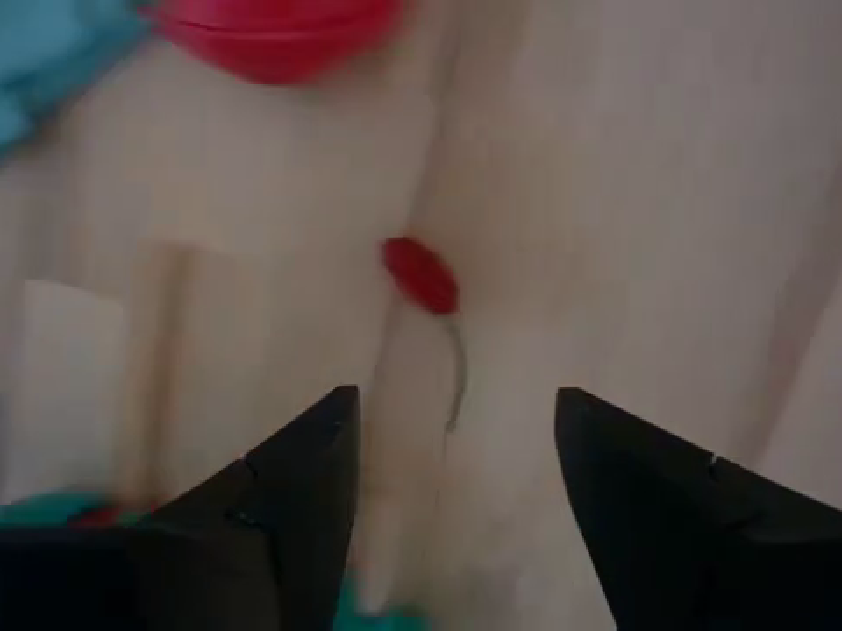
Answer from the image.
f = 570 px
- How far from the camera would you say the small red chilli at [425, 281] is? A rough figure will do.
- 19 cm
- Could you tell me how long the small red chilli at [425, 281] is in the real world? A rough figure will do.
- 3 cm
